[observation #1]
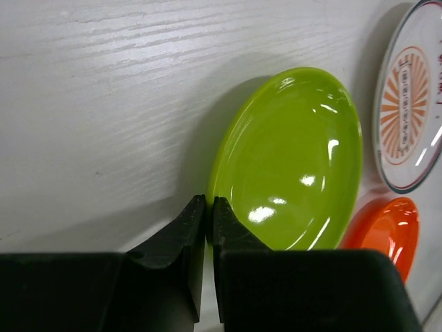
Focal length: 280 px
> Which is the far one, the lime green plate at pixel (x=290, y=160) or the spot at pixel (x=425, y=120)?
Measured from the camera, the farther of the lime green plate at pixel (x=290, y=160) and the spot at pixel (x=425, y=120) is the spot at pixel (x=425, y=120).
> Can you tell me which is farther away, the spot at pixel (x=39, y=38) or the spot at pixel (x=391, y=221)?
Measured from the camera, the farther of the spot at pixel (x=39, y=38) and the spot at pixel (x=391, y=221) is the spot at pixel (x=391, y=221).
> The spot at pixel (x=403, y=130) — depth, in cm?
The scene depth at the spot at pixel (x=403, y=130) is 28.2cm.
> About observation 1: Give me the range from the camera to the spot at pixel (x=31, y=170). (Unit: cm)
The distance from the camera to the spot at pixel (x=31, y=170) is 10.8cm.
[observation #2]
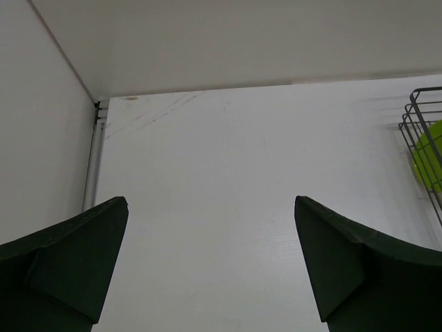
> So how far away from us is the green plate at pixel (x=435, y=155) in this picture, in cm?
The z-distance from the camera to the green plate at pixel (x=435, y=155) is 53.7cm.
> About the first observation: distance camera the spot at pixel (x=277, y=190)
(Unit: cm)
The distance between the camera and the spot at pixel (x=277, y=190) comes out to 18.5cm.
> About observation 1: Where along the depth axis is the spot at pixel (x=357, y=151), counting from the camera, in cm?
Seen from the camera, the spot at pixel (x=357, y=151) lies at a depth of 21.1cm.
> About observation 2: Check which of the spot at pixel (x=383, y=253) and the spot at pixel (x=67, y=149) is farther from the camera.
Between the spot at pixel (x=67, y=149) and the spot at pixel (x=383, y=253), the one that lies farther from the camera is the spot at pixel (x=67, y=149).
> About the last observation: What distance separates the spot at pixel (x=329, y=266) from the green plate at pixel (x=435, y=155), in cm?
The straight-line distance between the spot at pixel (x=329, y=266) and the green plate at pixel (x=435, y=155) is 57.4cm.
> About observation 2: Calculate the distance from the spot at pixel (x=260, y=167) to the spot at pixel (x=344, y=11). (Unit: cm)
The direct distance between the spot at pixel (x=260, y=167) and the spot at pixel (x=344, y=11) works out to 35.8cm.
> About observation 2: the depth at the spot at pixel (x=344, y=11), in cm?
From the lens, the spot at pixel (x=344, y=11) is about 57.2cm away.
